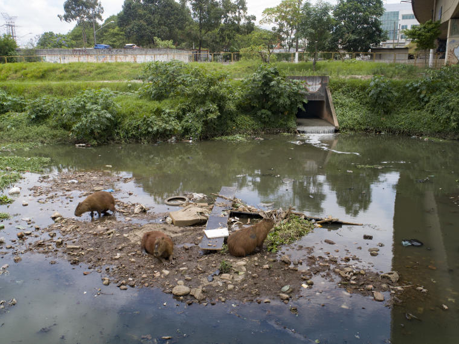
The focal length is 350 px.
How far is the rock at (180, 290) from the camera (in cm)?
464.8
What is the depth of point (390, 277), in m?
5.062
